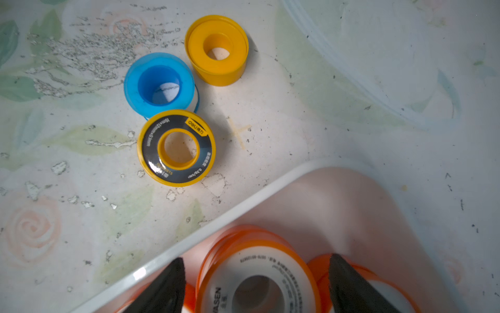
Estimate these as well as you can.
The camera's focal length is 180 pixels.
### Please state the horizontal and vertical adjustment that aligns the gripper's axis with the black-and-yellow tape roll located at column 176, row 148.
7.0 cm to the left / 2.7 cm up

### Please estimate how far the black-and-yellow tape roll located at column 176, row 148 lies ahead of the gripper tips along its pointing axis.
Around 8.6 cm

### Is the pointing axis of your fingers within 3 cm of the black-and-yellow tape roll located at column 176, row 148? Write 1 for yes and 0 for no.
0

